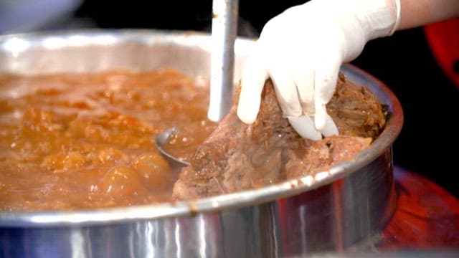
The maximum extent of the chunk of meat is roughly 0.9 feet.
